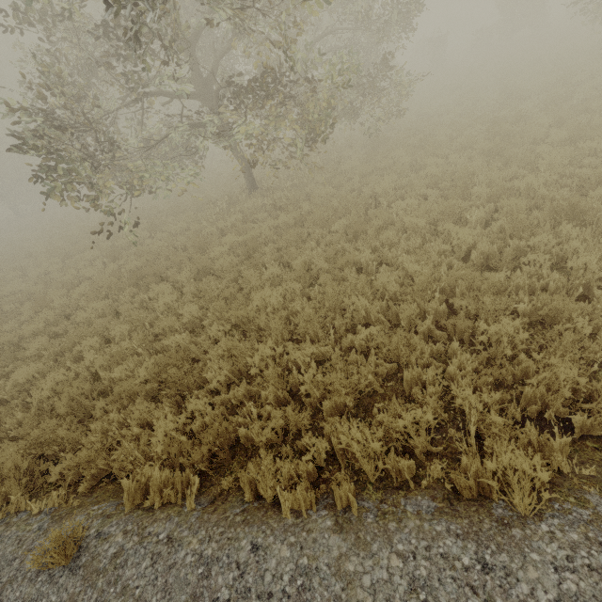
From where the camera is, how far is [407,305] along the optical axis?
5.05 m

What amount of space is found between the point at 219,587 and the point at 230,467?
4.84 feet

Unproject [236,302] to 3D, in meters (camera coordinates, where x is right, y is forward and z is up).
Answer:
(-1.47, 6.85, -0.03)

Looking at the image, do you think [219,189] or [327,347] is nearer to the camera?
[327,347]

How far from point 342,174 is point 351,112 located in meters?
2.99

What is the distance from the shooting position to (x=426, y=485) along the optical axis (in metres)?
3.22

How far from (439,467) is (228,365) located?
338cm

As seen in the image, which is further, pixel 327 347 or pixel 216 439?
pixel 327 347

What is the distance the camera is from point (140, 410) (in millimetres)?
4938

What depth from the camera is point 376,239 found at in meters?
7.09

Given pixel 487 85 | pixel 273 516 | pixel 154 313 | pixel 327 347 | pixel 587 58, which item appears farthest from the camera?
pixel 487 85

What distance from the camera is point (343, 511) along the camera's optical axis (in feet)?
10.0

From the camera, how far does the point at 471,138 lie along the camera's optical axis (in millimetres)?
9914

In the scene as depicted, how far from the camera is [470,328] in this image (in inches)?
182

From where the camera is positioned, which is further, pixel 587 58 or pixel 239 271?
pixel 587 58

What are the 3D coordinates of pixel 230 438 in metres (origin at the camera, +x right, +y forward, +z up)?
(-1.01, 4.34, -1.99)

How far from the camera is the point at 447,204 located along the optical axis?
6977mm

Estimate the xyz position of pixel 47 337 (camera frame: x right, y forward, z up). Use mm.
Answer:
(-6757, 8023, -965)

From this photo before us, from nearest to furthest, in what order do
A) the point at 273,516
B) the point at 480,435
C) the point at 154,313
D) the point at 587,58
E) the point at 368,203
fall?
the point at 273,516 → the point at 480,435 → the point at 154,313 → the point at 368,203 → the point at 587,58

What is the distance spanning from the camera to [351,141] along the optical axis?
1510 centimetres

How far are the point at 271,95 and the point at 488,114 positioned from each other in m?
8.91

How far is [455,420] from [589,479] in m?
1.23

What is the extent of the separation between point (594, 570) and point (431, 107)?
18.2 m
